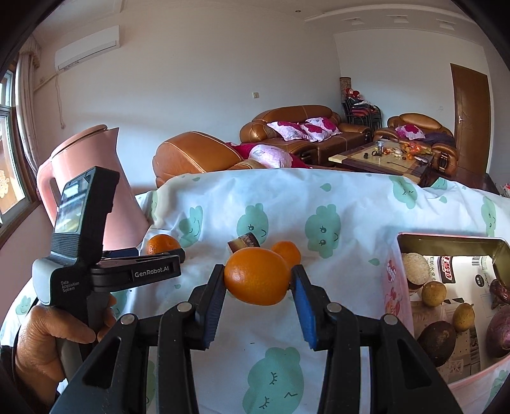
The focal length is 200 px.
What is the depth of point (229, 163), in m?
1.090
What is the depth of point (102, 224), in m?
0.117
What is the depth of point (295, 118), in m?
2.547
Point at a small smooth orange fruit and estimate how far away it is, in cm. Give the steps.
Location: (257, 275)
Endpoints: (224, 268), (289, 284)
Apparent size = √((289 − 224)² + (284 − 268)²) = 67 px
Actual size ≈ 3.7 cm
Depth = focal length × actual size / apparent size = 200 × 3.7 / 67 = 11.0 cm
